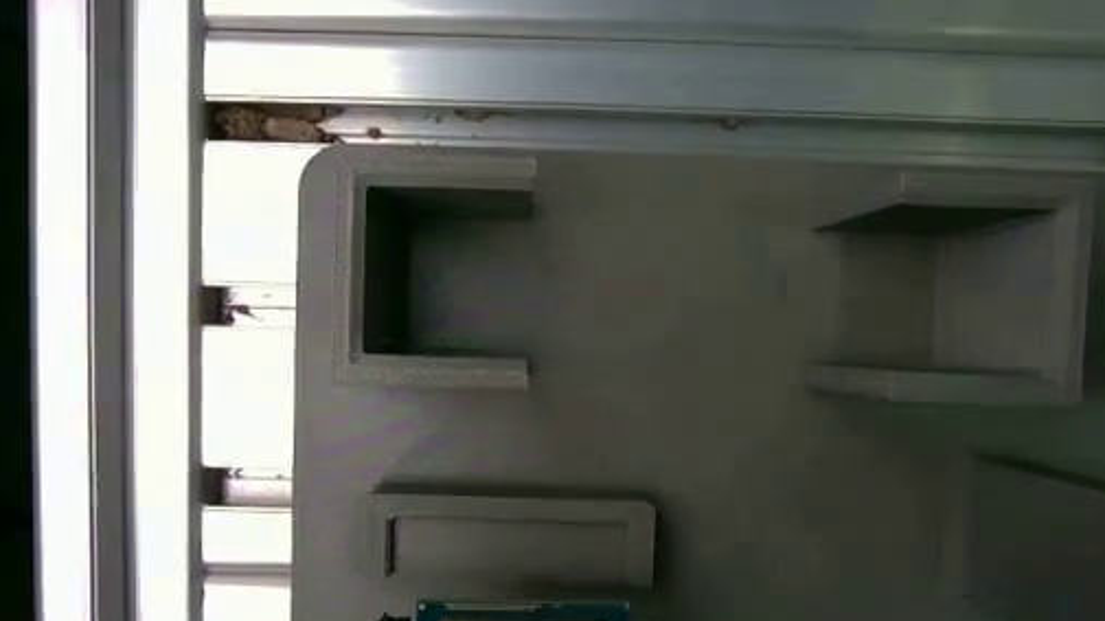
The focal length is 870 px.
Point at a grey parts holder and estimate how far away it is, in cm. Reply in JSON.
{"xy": [393, 192], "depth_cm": 14.8}
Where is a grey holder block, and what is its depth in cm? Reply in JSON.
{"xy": [963, 266], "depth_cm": 17.1}
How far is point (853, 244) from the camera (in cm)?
18.0
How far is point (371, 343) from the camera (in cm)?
15.0
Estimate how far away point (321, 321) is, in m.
0.182
